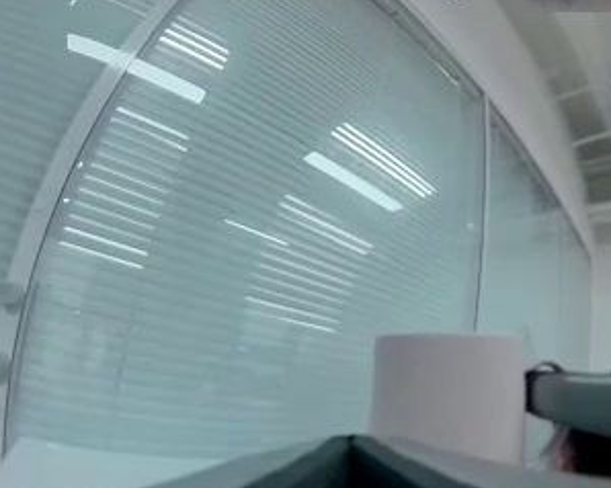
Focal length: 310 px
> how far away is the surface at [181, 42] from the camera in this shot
~622 mm
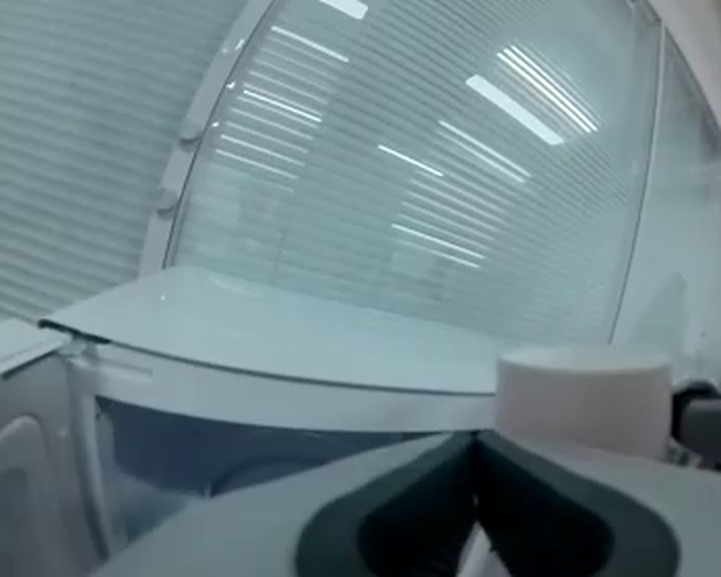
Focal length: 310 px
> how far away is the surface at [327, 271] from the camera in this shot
~583 mm
